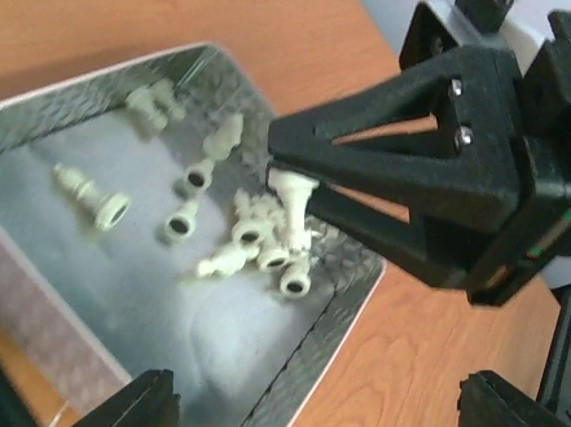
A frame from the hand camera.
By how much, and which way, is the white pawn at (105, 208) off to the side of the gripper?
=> 4.1 inches left.
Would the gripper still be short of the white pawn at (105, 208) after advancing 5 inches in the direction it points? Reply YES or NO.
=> YES.
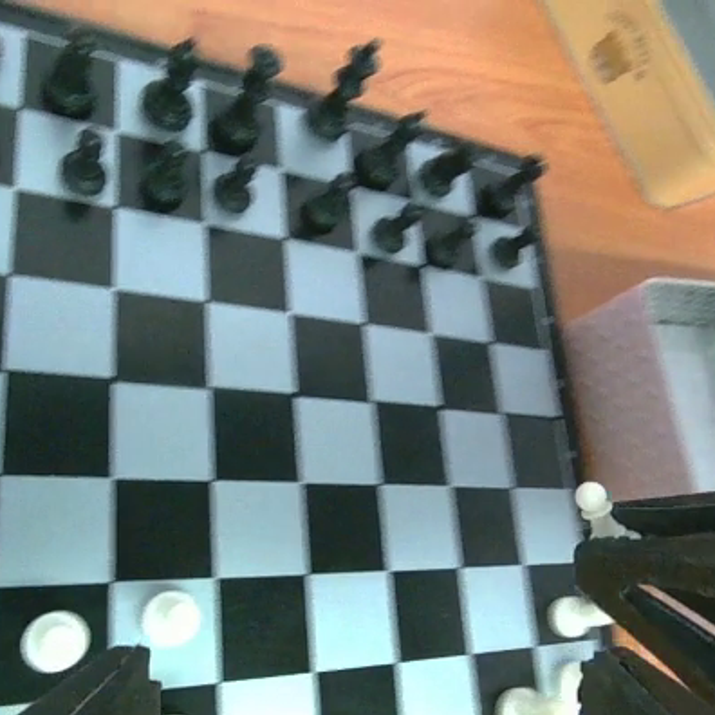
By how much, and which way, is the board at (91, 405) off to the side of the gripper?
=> 3.4 inches left.
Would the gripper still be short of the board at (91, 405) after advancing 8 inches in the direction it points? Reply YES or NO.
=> NO.
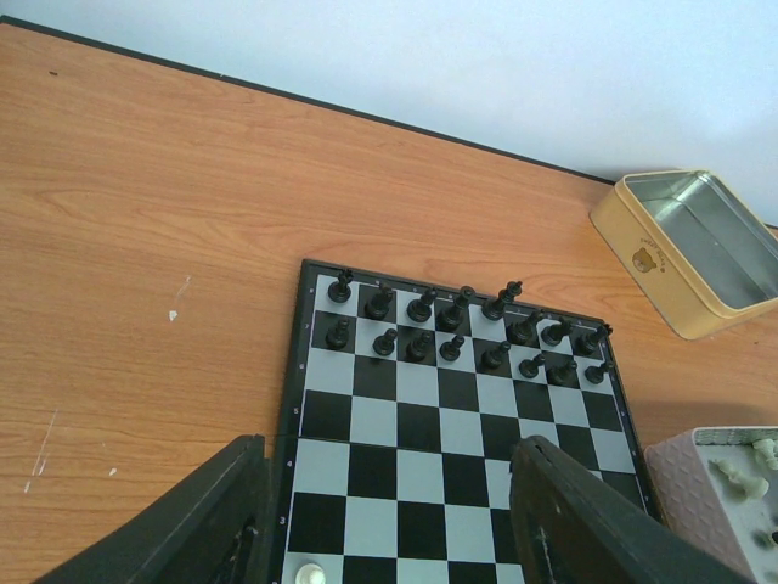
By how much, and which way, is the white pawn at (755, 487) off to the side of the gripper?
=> 12.0 inches right.
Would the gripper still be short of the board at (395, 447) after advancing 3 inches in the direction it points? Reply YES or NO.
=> YES.
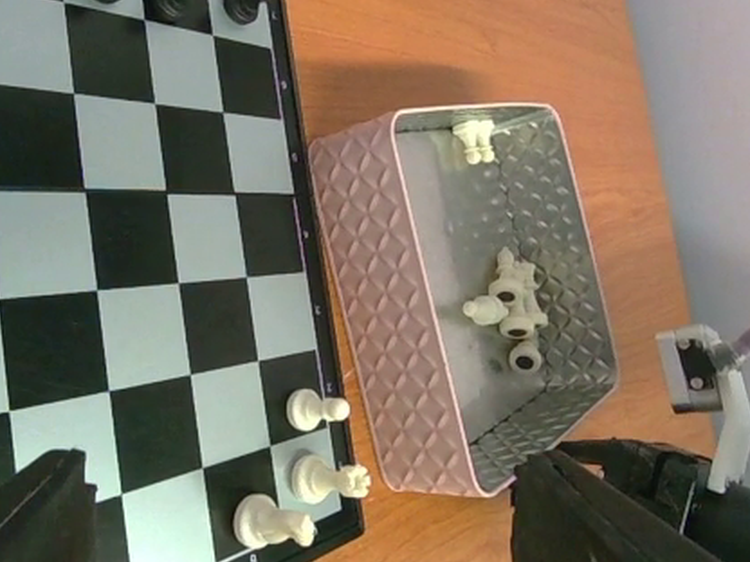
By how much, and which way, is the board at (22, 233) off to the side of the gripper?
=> 3.3 inches left.
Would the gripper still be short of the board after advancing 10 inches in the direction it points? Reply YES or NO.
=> NO.
